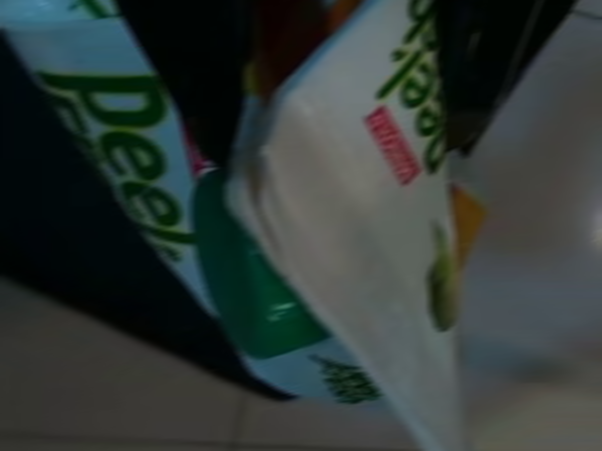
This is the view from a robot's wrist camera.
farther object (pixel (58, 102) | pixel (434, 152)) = pixel (58, 102)
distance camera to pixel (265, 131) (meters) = 0.076
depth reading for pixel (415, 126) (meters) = 0.087
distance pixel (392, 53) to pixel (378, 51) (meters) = 0.002
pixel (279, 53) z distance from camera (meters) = 0.082
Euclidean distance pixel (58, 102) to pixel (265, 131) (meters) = 0.053
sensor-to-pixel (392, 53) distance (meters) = 0.084
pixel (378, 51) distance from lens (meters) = 0.084
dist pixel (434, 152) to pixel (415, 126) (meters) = 0.005
